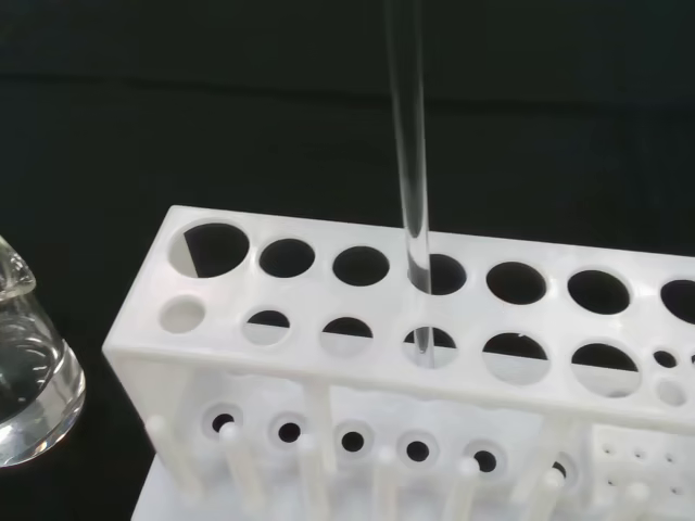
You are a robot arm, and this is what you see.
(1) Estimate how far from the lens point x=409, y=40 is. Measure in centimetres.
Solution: 16.2 cm, roughly.
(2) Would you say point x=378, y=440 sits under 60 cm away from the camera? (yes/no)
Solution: Yes.
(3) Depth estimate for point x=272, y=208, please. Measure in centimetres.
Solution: About 39.2 cm.
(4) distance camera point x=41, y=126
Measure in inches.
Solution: Around 17.7 in.
